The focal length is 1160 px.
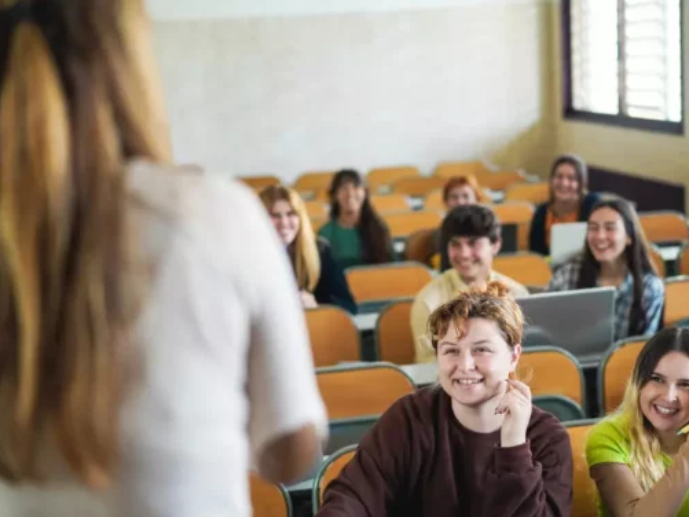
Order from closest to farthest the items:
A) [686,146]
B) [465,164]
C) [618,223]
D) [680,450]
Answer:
[680,450] < [618,223] < [686,146] < [465,164]

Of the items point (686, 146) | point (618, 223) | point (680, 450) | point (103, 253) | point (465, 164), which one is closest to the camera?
point (103, 253)

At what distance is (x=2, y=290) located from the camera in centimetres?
110

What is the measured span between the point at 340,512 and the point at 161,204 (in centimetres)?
144

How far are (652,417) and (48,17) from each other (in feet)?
6.81

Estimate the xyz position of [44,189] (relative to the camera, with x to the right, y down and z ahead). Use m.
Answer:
(-0.28, -0.06, 1.09)

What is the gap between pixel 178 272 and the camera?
1.12 meters

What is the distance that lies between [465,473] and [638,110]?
685 cm

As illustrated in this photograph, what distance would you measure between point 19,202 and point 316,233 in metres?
5.27

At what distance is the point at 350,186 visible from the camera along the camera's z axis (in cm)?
618

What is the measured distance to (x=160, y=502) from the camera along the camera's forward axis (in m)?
1.13

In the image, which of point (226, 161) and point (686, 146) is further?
point (226, 161)

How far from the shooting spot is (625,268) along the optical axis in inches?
183

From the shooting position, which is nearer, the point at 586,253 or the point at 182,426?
the point at 182,426

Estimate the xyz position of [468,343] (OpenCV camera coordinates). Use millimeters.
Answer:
(278, 190, 2593)

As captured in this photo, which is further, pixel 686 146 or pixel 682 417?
pixel 686 146

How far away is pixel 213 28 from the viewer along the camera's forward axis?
997 centimetres

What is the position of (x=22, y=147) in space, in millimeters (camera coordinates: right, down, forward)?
(-304, -105, 1100)

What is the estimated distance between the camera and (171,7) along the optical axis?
9876 mm

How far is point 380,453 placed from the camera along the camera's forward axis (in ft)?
8.34

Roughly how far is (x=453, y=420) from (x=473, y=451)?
0.29 feet

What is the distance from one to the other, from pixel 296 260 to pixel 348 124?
5.20m

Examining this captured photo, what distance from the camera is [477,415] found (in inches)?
100
